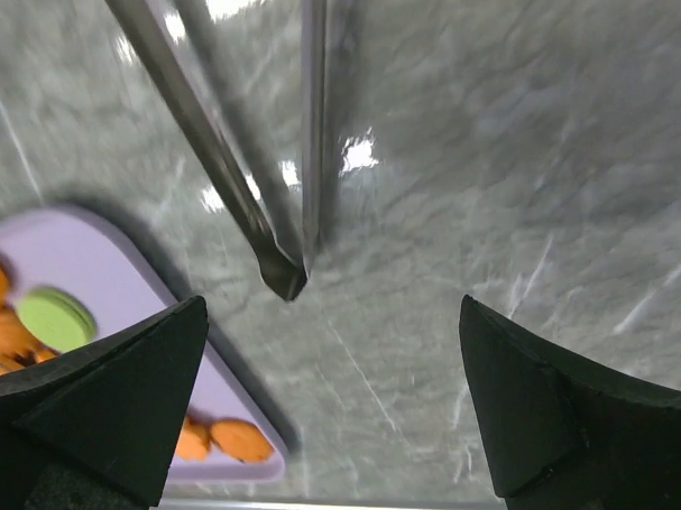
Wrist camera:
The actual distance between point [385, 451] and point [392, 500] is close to 6.1 centimeters.
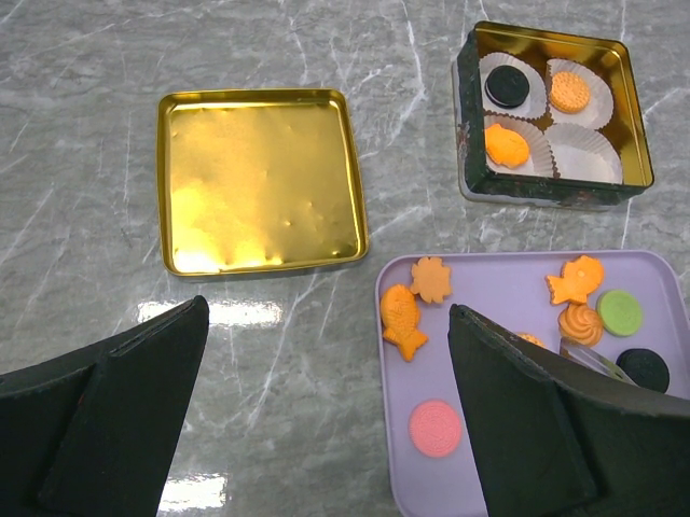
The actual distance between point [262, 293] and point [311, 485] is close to 15.7 centimeters.
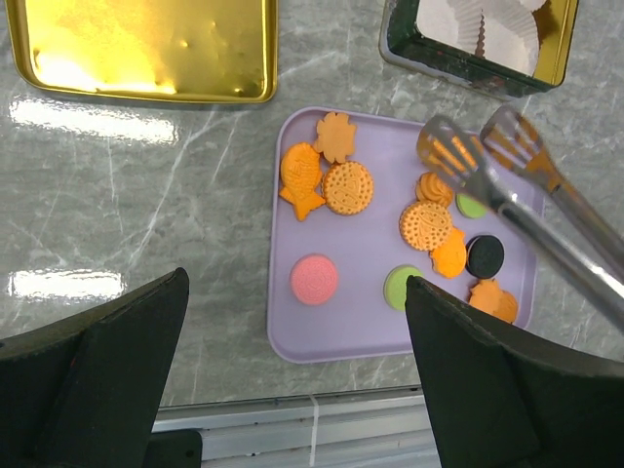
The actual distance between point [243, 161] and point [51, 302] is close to 17.7 centimeters.
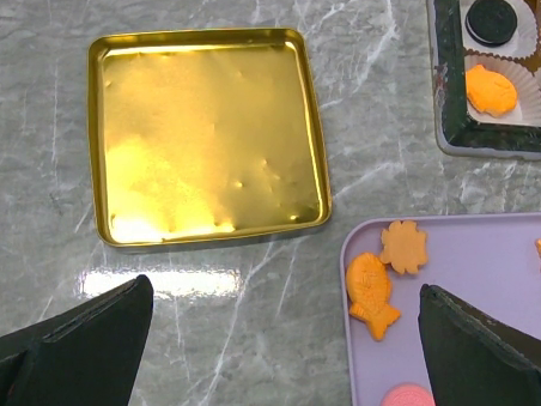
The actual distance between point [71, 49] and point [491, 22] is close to 36.4 centimeters.
